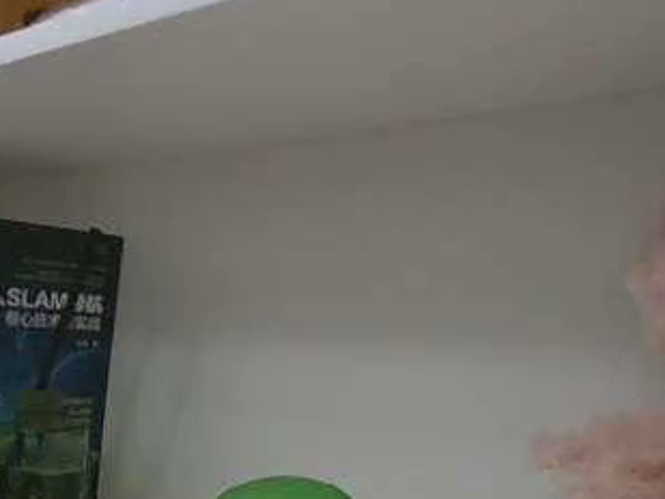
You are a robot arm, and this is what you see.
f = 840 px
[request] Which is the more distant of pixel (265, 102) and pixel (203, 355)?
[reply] pixel (203, 355)
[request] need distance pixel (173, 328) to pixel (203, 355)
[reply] 43 mm
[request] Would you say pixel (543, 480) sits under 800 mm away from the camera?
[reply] yes
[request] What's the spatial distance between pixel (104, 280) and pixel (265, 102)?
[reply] 275 mm
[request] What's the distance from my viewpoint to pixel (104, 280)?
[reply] 765 mm
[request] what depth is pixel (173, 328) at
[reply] 737 mm
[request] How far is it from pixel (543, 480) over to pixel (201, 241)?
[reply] 346 mm
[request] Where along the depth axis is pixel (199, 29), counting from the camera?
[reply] 459 mm
